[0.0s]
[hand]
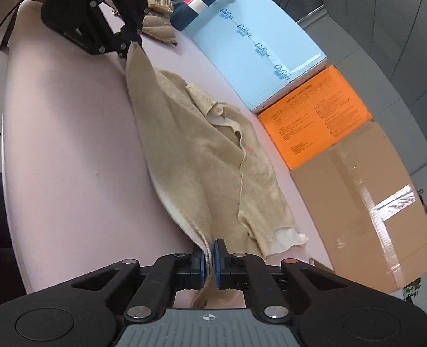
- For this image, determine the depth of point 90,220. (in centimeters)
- It's about 12.0 centimetres away.
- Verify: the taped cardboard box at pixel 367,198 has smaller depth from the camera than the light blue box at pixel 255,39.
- Yes
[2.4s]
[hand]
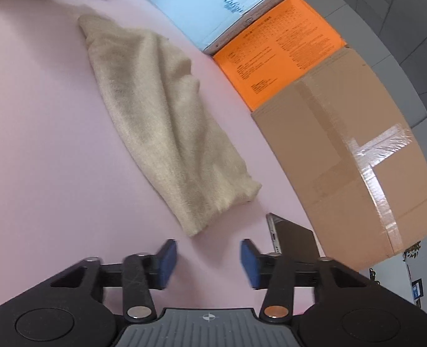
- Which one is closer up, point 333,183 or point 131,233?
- Pretty sure it's point 131,233.
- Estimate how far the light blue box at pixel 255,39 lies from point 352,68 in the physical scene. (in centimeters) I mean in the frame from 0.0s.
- approx 400.1 centimetres
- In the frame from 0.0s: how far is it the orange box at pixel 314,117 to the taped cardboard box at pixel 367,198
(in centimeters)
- Estimated: 26.3 centimetres.
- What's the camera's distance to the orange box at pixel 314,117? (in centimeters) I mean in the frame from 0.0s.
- It's 59.9 centimetres away.
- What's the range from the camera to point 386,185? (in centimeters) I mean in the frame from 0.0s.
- I'd say 45.1 centimetres.
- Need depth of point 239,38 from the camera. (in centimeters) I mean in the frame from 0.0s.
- Depth: 61.0 centimetres.
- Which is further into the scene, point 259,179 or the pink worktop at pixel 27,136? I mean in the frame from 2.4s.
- It would be point 259,179.
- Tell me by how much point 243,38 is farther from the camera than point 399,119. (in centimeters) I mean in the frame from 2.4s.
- Depth difference is 18.3 centimetres.
